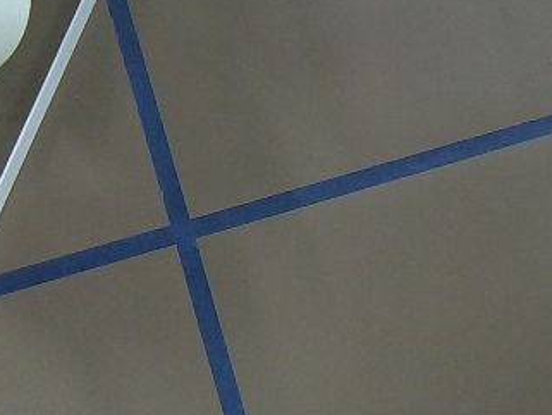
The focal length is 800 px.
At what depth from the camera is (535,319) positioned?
0.39m

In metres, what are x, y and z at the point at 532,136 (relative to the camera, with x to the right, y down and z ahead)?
(0.133, -0.037, 0.403)

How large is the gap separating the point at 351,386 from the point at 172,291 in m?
0.10

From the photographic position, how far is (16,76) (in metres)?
0.41

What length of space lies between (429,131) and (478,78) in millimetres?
39

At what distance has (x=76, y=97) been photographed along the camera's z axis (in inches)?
16.26

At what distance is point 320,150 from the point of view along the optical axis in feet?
1.33

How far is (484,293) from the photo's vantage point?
39.4 cm

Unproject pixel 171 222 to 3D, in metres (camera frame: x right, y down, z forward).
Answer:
(-0.051, 0.008, 0.404)

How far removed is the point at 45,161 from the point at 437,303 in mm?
206

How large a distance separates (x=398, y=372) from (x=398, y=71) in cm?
15.3

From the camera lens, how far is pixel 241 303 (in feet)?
1.30

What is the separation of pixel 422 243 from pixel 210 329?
0.370 ft

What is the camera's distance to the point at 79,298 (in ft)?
1.31

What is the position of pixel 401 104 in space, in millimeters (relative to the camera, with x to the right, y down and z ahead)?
(64, -53, 408)

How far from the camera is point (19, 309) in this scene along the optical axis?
0.40 meters

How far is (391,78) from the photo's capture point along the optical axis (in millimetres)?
409

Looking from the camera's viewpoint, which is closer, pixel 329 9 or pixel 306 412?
pixel 306 412

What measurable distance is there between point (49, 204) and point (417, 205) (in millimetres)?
181
